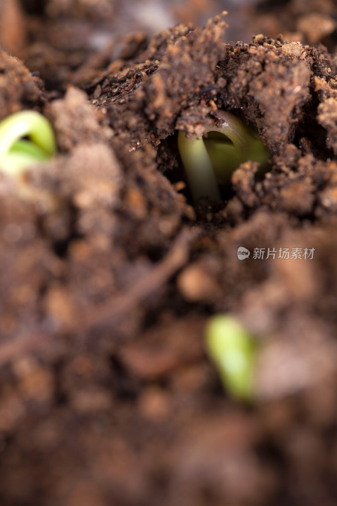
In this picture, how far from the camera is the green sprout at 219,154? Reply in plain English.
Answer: The green sprout at 219,154 sits about 87mm away.
